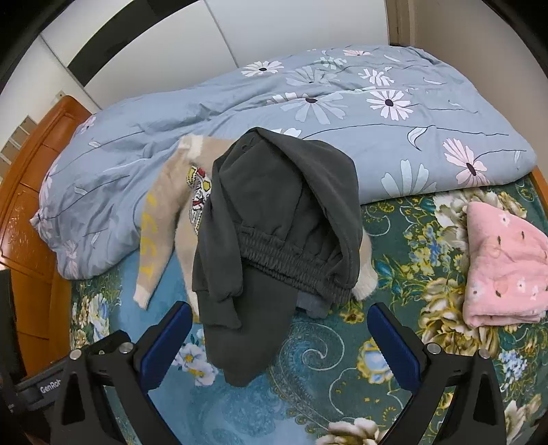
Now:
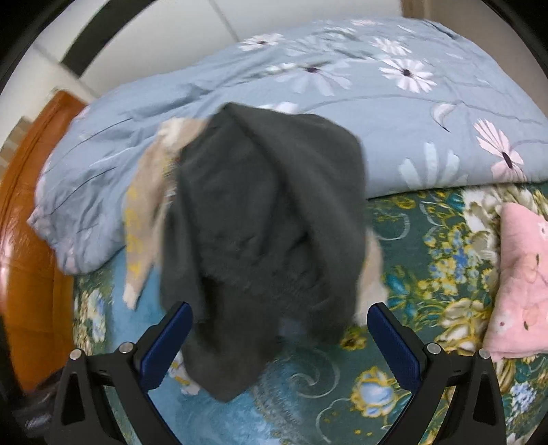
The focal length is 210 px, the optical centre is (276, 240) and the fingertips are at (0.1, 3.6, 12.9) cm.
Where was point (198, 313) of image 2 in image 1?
[237, 287]
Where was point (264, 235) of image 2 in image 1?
[289, 226]
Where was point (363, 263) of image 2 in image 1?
[359, 251]
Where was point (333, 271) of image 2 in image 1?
[343, 251]
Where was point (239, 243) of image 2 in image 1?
[270, 231]
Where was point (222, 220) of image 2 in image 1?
[256, 215]
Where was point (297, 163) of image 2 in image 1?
[316, 174]
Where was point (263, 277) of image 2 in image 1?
[287, 258]
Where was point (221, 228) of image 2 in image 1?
[256, 220]
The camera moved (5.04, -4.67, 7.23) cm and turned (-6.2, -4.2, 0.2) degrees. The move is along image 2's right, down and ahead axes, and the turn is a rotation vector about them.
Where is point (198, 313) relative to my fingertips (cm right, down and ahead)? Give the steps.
In image 1: (237, 287)
Lens distortion: too large to triangulate
Depth ≈ 21.3 cm
Right of the camera ≈ -8.7 cm
Down from the camera ≈ 8.2 cm
Offset = (right, down, depth) - fingertips = (-8.7, 8.2, 21.3) - (0.1, 3.6, 12.9) = (-8.8, 4.6, 8.4) cm
Between the fingers? no
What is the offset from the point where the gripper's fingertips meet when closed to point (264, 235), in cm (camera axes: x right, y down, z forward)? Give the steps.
In image 1: (289, 226)
Lens distortion: small
Without the rotation = (289, 226) rotated by (6.2, 4.2, -0.2) degrees = (305, 203)
Disparity in x = 305 - 264 = 41 px
Pixels from centre = 305 - 276 = 29 px
Depth = (focal length · move right - pixels from centre · move ahead) / disparity = (210 · 5.04 - 29 · 7.23) / 41 = (1058.4 - 209.67) / 41 = 848.73 / 41 = 20.7 cm
Right of the camera = (x - centre x) · depth / focal length = (264 - 276) · 20.7 / 210 = -1.2 cm
Down from the camera = (y - centre y) · depth / focal length = (235 - 240) · 20.7 / 210 = -0.5 cm
Offset = (right, down, depth) - fingertips = (-1.2, -0.5, 20.7) - (0.1, 3.6, 12.9) = (-1.3, -4.1, 7.8) cm
Between the fingers? no
